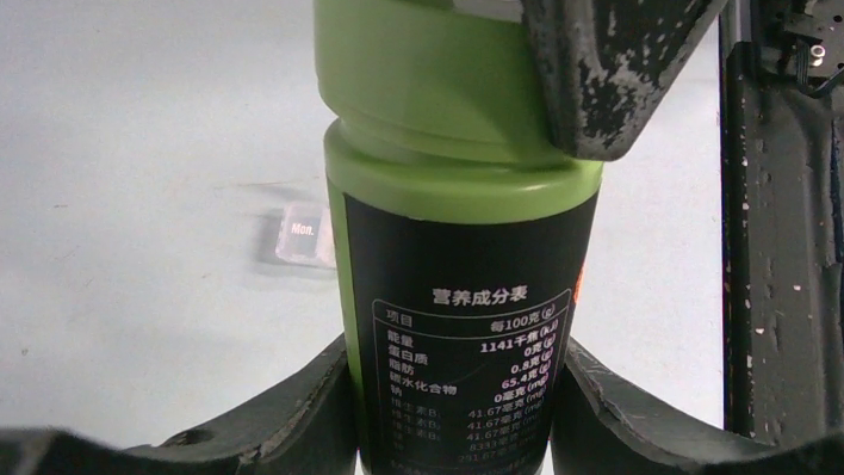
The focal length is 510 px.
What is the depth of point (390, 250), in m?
0.08
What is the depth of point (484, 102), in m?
0.07
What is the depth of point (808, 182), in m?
0.34
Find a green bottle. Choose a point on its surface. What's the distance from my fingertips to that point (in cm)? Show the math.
Where the fingertips would meet: pixel (460, 342), depth ≈ 14.9 cm
Green bottle: pixel (464, 201), depth ≈ 7.3 cm
Forward = object depth − fingertip depth = 7.3 − 14.9 = -7.6 cm
Right of the fingertips ≈ 0.1 cm
Down from the fingertips ≈ -3.0 cm
Total distance = √(forward² + right² + down²) = √((-7.6)² + 0.1² + (-3.0)²) = 8.2 cm
